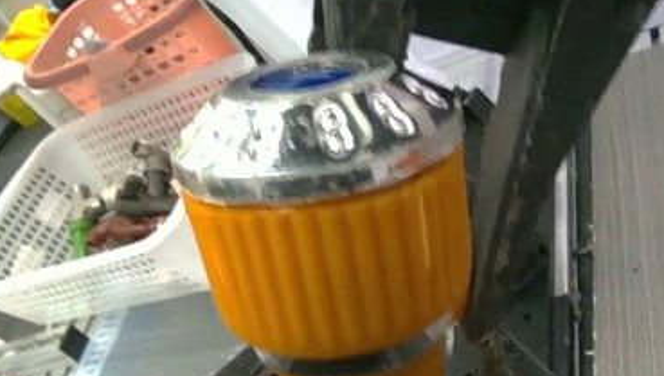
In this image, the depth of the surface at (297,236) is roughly 93 mm.
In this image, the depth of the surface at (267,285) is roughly 98 mm.
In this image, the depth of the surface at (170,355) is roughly 715 mm.
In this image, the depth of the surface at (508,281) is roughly 163 mm.
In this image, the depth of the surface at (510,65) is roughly 188 mm.
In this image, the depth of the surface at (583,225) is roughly 553 mm.
